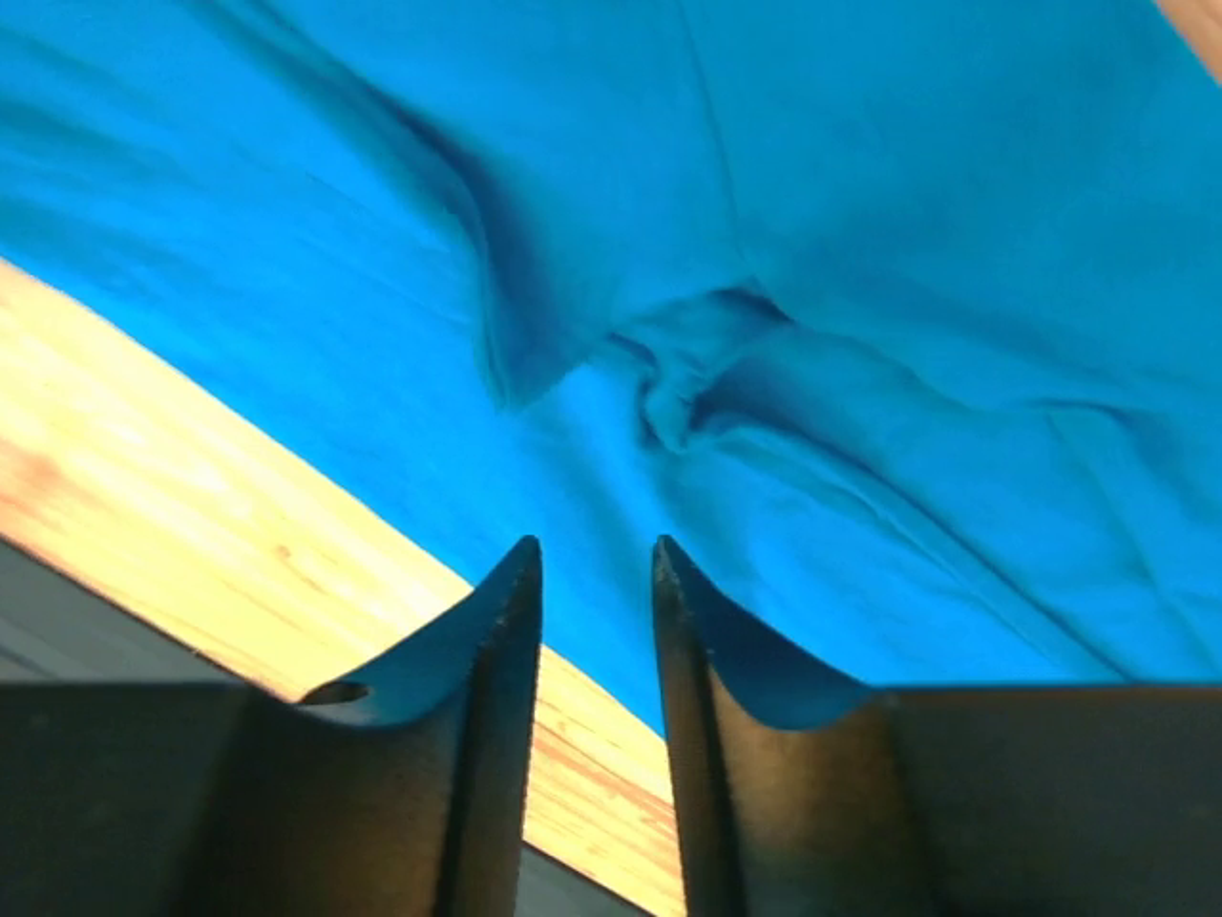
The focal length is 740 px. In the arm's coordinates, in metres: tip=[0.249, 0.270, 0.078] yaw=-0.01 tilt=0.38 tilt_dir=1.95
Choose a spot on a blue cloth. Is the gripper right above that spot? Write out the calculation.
Blue cloth: pixel (833, 295)
Where the gripper would land: (627, 442)
Error right in the image ≈ 0.046 m
Error up in the image ≈ 0.040 m
Image right, in the arm's axes = (cos(yaw), sin(yaw)) = (cos(-0.01), sin(-0.01)) = (1.000, -0.010)
Image up, in the arm's axes = (-sin(yaw), cos(yaw)) = (0.010, 1.000)
Move = error right × image right + error up × image up = 0.046 × (1.000, -0.010) + 0.040 × (0.010, 1.000) = (0.046, 0.040) m
Goal = tip + move = (0.249, 0.270) + (0.046, 0.040) = (0.295, 0.310) m
Distance to move = √(0.046² + 0.040²) = 0.061 m
Lined up (within 0.02 m)? 0.061 ≥ 0.02, so no
